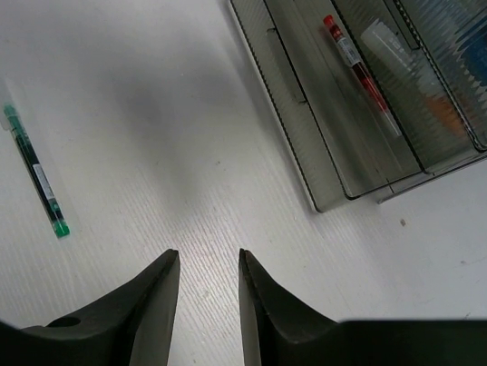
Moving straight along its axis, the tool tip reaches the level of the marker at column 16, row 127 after 6 in.
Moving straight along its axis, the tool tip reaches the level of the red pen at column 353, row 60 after 10 in.
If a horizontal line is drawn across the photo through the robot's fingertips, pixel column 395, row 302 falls below it.
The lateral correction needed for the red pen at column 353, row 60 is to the right.
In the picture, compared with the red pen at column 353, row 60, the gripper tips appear lower.
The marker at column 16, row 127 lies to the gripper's left.
